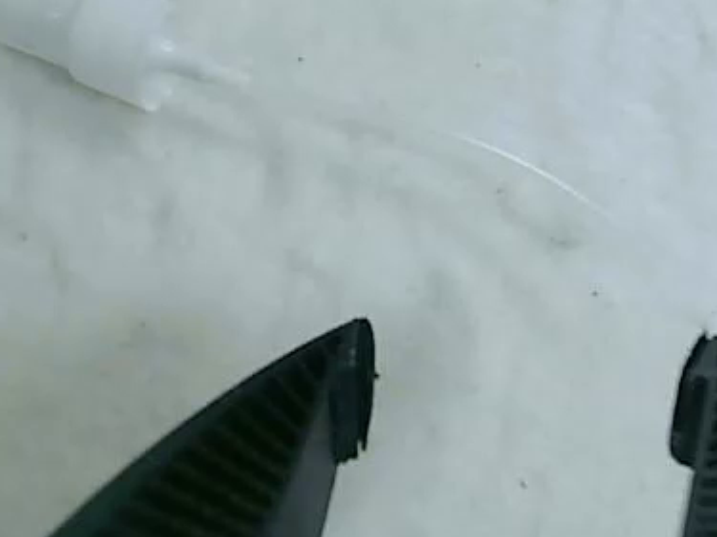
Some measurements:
> Distance from camera to point (362, 249): does it exceed 9.3 inches?
Options: No | Yes
No
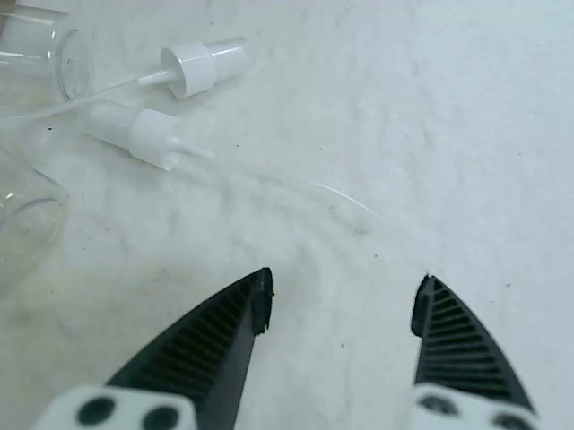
> Distance from camera to point (445, 88): does it exceed 6 inches?
Options: Yes | No
Yes
